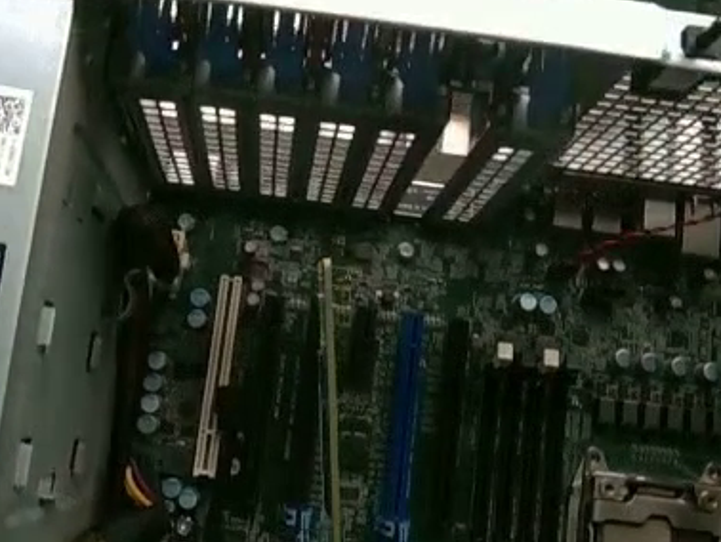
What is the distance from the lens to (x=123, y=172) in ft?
0.913

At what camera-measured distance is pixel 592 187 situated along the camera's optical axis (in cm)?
34.0

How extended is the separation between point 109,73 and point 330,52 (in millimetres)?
70

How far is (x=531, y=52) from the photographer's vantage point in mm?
233

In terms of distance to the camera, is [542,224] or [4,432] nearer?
[4,432]

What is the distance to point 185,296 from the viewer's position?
32.9 centimetres

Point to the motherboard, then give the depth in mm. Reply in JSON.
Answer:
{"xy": [641, 376], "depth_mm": 348}

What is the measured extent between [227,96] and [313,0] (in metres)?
0.052

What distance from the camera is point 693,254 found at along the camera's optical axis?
33.5cm

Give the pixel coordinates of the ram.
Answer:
(332, 434)

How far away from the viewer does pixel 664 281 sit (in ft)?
1.184

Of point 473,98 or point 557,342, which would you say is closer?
point 473,98

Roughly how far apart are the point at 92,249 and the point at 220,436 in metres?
0.098

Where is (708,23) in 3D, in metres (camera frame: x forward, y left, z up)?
(0.216, -0.094, 0.067)

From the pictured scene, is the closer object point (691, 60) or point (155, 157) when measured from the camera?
point (691, 60)

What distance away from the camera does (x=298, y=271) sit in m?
0.339

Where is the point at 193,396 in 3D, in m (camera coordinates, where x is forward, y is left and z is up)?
(0.320, 0.073, -0.054)

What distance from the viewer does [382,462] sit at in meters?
0.325

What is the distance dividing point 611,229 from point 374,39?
16.8 centimetres
